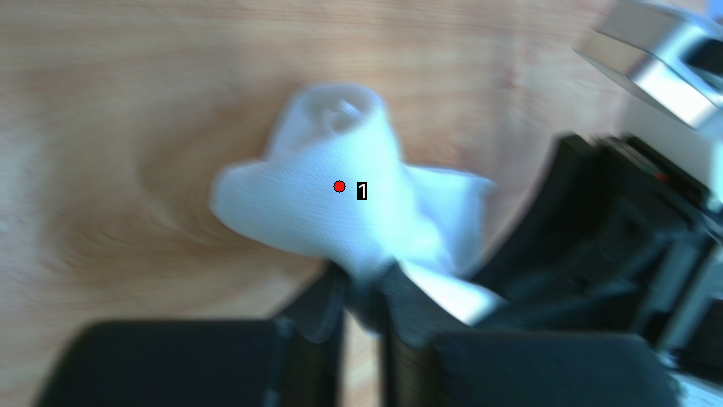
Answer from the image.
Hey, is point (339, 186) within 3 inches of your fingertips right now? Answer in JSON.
{"answer": true}
